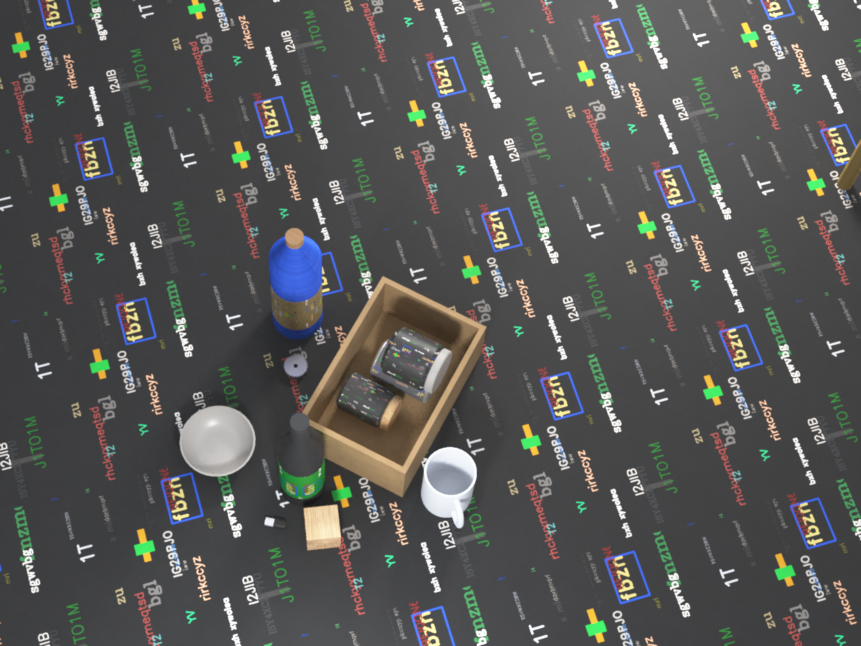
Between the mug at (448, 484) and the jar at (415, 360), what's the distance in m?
Approximately 0.23 meters.

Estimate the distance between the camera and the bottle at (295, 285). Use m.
Approximately 2.76 meters.

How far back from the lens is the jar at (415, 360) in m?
Approximately 2.79 meters.

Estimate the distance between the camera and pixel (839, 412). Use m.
Approximately 2.97 meters.

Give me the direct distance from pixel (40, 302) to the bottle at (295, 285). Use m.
Approximately 0.51 meters.

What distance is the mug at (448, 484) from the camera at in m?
Approximately 2.87 meters.

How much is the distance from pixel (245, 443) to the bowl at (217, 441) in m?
Approximately 0.05 meters.

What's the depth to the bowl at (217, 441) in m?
Approximately 2.87 meters.

